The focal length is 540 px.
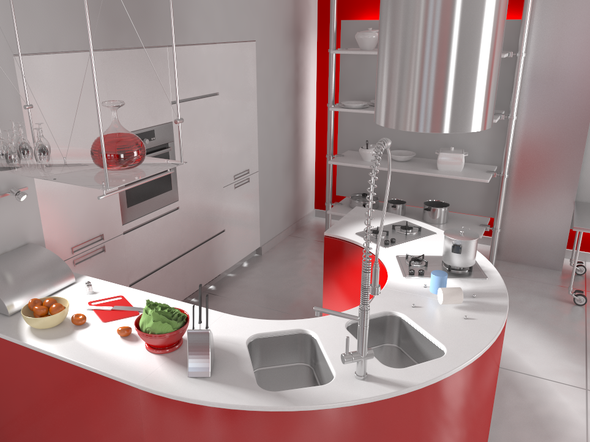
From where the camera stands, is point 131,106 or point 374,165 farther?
point 131,106

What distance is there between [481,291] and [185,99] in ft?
8.11

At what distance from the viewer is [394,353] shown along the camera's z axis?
8.51 ft

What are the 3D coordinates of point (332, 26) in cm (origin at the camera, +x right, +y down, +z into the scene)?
(35, -181, 504)

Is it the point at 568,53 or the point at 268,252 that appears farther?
the point at 268,252

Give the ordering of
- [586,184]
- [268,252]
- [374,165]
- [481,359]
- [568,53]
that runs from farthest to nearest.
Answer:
1. [268,252]
2. [586,184]
3. [568,53]
4. [481,359]
5. [374,165]

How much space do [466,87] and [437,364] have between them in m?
1.36

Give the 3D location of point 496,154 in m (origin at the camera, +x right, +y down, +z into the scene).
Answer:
(1.88, -0.62, 5.07)

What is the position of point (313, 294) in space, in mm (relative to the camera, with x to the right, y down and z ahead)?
(159, 626, 4631)

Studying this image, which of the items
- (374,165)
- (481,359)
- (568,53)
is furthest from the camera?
(568,53)

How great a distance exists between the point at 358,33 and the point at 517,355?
9.80 feet

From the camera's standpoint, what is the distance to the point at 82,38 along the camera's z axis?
3.05 metres

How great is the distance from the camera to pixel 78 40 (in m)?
3.03

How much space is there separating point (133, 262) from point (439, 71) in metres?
2.34

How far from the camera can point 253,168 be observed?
16.4 ft

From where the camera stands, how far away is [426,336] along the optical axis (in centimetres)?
244

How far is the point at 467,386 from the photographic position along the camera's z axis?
89.9 inches

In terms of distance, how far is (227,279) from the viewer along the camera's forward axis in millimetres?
4887

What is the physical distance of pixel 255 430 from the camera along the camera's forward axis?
6.54ft

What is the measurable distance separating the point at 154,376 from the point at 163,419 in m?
0.16

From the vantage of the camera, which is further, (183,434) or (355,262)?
(355,262)

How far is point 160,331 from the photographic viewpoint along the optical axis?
2.19 meters

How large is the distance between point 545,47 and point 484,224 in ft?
5.26
